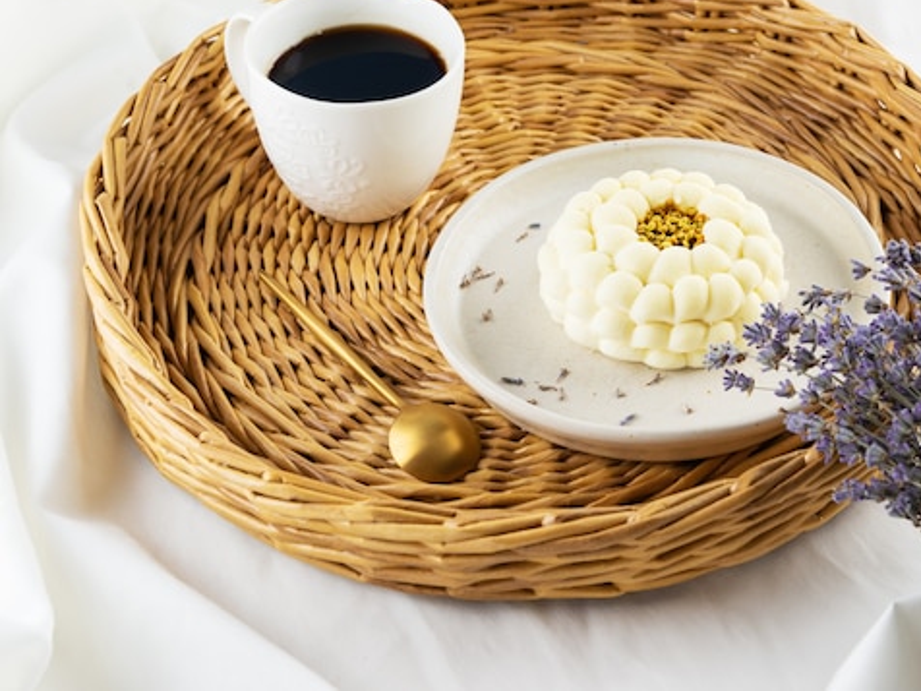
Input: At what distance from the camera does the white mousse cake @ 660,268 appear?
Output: 967 mm
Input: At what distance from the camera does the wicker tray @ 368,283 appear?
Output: 1042 mm
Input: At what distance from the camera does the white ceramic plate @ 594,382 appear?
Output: 974 mm
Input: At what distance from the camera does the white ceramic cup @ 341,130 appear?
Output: 1015 mm
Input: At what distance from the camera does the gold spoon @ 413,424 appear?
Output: 954 mm
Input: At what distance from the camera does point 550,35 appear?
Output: 1159 mm
